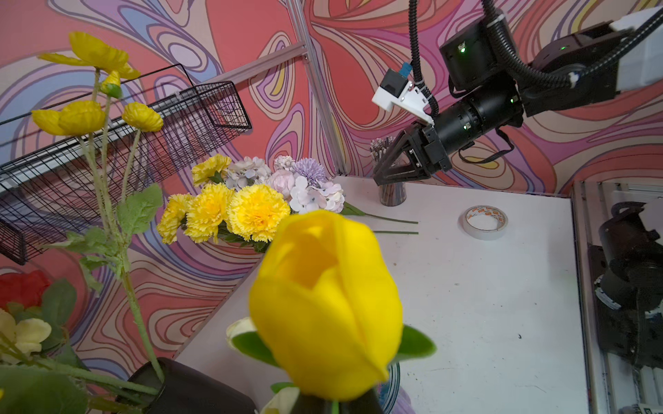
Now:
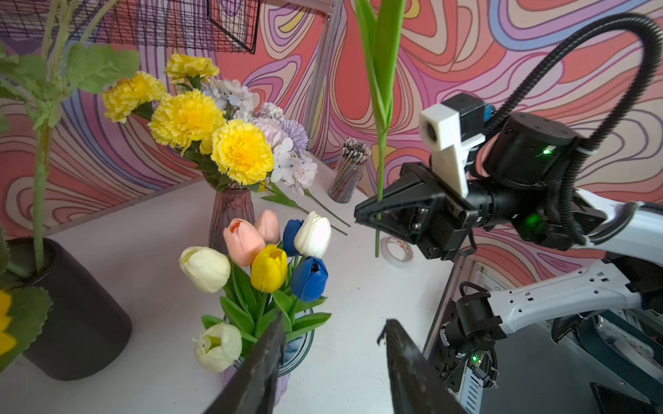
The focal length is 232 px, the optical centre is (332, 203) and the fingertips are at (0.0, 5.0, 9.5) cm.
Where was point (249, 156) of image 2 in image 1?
[263, 212]
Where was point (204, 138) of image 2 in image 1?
[224, 219]
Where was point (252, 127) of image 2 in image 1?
[257, 187]
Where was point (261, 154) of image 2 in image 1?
[273, 205]
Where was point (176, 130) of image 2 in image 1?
[202, 225]
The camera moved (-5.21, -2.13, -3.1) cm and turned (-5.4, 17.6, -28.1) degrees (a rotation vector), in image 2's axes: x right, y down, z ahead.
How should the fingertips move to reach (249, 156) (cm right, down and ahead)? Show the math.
Match in image 1: (263, 212)
Lens distortion: small
Without the rotation = (263, 212) rotated by (5.4, -17.6, 28.1) degrees = (187, 132)
Shift in x = 187 - 249 = -62 px
Pixels from centre = 187 - 332 = -145 px
Depth = (focal length * move right - pixels from centre * move ahead) / shift = (232 * (-5.21) - (-145) * (-3.1)) / (-62) = (-1208.72 - 449.5) / (-62) = -1658.22 / (-62) = 26.7 cm
Right of the camera ~ -9.6 cm
Down from the camera ~ -5.1 cm
Offset = (right, down, depth) - fingertips = (-9.6, -5.1, 26.7) - (0.0, 5.0, 9.5) = (-9.6, -10.1, 17.2) cm
If I closed now, would that point be between the fingertips? no
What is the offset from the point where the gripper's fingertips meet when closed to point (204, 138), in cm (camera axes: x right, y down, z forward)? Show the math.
Match in image 1: (224, 219)
Lens distortion: small
Without the rotation = (224, 219) rotated by (5.4, -17.6, 28.1) degrees = (133, 114)
Shift in x = 133 - 204 = -71 px
Pixels from centre = 133 - 332 = -199 px
Depth = (focal length * move right - pixels from centre * move ahead) / shift = (232 * (-5.21) - (-199) * (-3.1)) / (-71) = (-1208.72 - 616.9) / (-71) = -1825.62 / (-71) = 25.7 cm
Right of the camera ~ -14.2 cm
Down from the camera ~ -6.7 cm
Offset = (right, down, depth) - fingertips = (-14.2, -6.7, 25.7) - (0.0, 5.0, 9.5) = (-14.2, -11.7, 16.2) cm
If I closed now, would that point be between the fingertips? no
